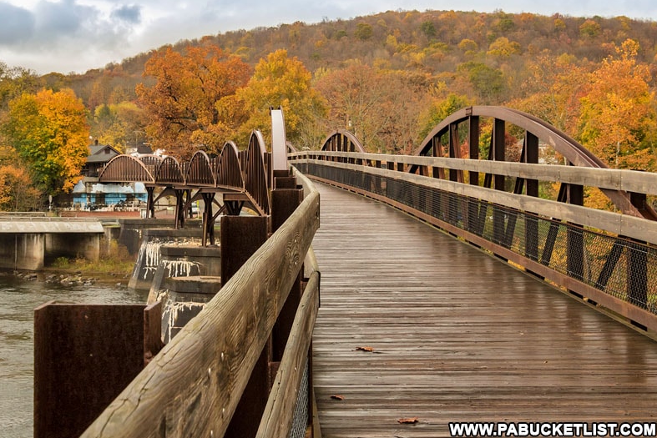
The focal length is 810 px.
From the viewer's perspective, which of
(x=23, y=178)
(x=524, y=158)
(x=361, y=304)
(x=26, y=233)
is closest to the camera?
(x=361, y=304)

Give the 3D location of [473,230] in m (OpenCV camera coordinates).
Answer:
(2.01, 0.16, 11.26)

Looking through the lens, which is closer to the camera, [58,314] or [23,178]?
[58,314]

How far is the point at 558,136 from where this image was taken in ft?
28.8

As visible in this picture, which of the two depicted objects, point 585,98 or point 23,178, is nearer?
point 585,98

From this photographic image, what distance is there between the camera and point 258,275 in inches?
89.0

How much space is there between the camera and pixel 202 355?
1.48 metres

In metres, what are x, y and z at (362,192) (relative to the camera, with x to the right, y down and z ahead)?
(0.91, -0.71, 21.56)

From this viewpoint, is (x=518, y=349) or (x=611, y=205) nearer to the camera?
(x=518, y=349)

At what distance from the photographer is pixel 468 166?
11.4 meters

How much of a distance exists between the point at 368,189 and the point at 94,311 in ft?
62.6

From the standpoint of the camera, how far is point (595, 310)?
705cm

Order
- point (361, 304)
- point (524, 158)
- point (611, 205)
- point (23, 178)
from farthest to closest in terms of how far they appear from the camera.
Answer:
point (23, 178), point (611, 205), point (524, 158), point (361, 304)

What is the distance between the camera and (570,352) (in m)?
5.62

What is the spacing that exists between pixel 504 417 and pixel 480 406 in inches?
7.6

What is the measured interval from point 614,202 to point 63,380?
5367 millimetres

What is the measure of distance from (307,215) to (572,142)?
15.9 feet

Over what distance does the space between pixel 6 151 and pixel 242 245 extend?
7704 centimetres

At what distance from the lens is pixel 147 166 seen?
57.6 m

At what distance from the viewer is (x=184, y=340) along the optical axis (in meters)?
1.41

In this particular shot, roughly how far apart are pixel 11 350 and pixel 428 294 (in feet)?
91.2

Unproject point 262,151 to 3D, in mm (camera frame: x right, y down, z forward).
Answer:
(-1622, -1664, 20045)

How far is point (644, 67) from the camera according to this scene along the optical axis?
46.8 metres
